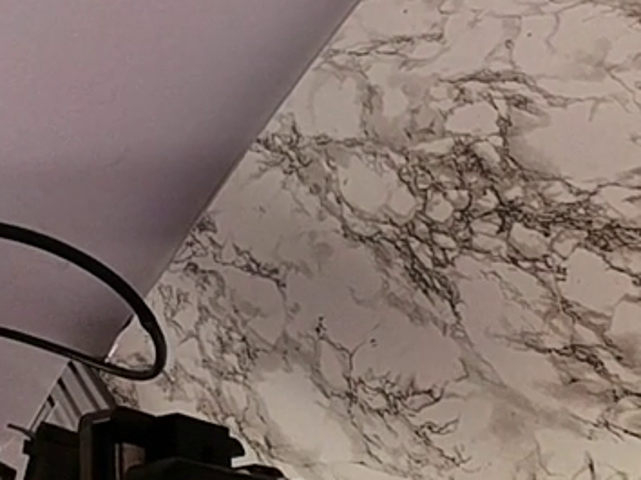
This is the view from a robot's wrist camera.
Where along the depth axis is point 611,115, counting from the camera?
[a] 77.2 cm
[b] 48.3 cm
b
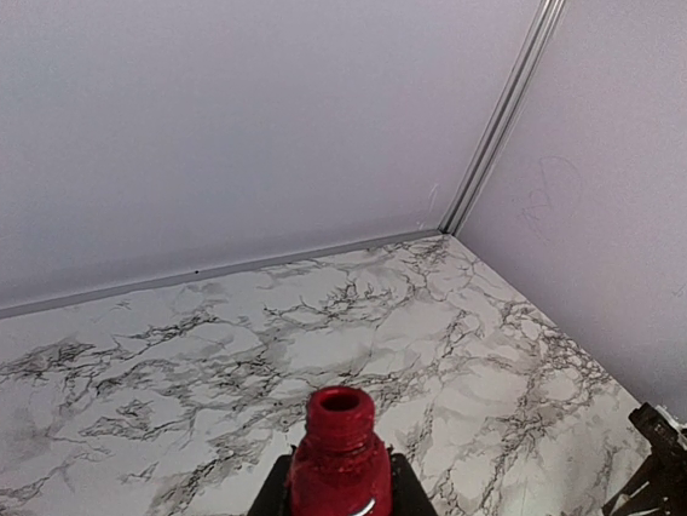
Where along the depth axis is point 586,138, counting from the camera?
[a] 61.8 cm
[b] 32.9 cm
a
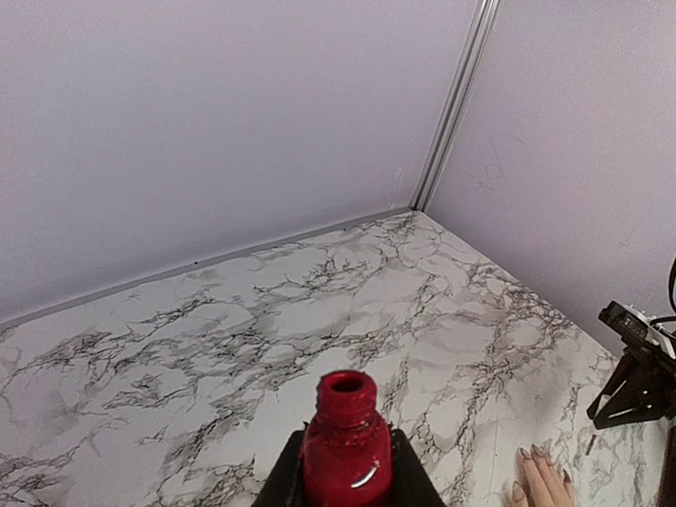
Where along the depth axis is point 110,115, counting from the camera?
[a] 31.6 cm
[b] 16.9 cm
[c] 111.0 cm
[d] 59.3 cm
a
